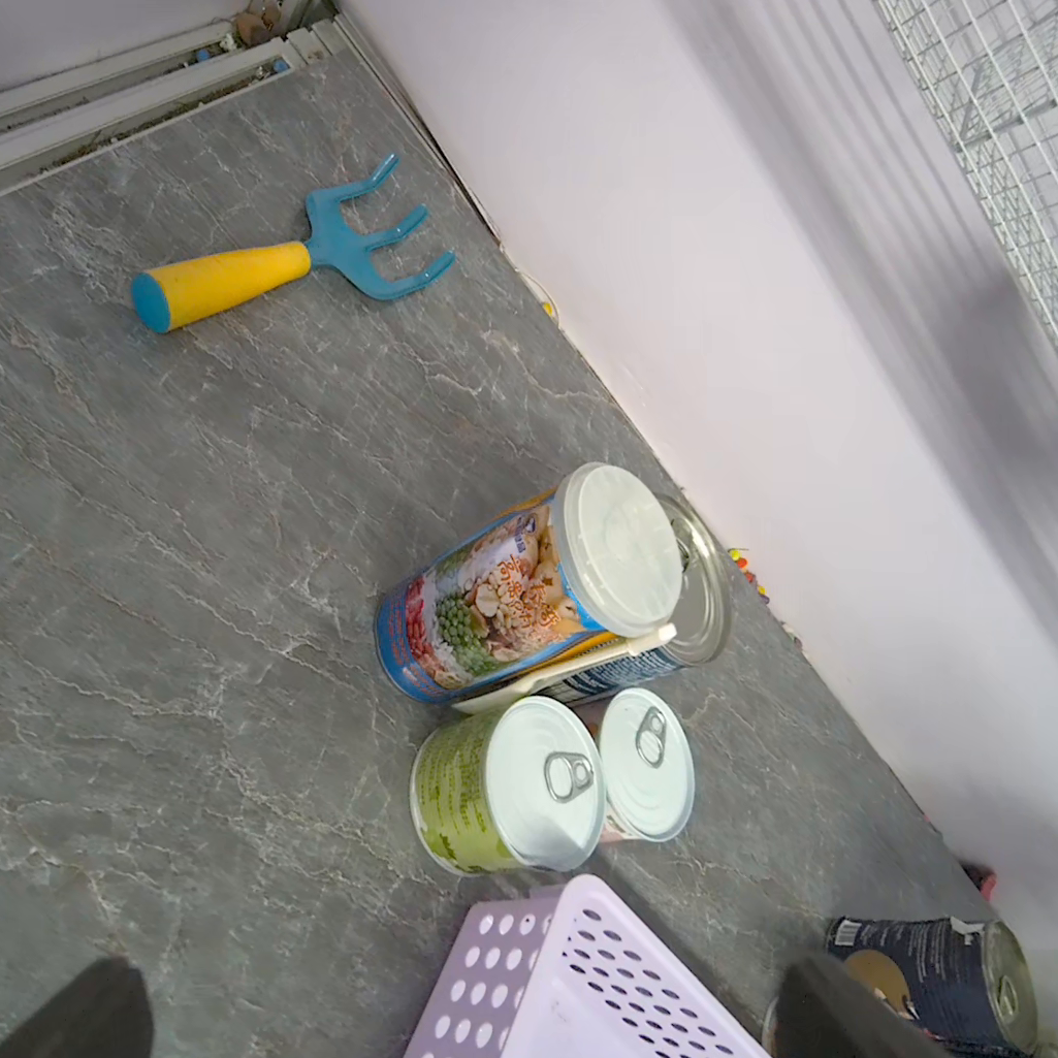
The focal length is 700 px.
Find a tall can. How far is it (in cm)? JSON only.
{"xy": [563, 576], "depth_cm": 26.3}
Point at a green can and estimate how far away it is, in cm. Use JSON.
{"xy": [508, 804], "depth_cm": 30.8}
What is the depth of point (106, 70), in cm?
40.8
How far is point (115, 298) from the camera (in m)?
0.327
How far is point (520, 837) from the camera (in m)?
0.307
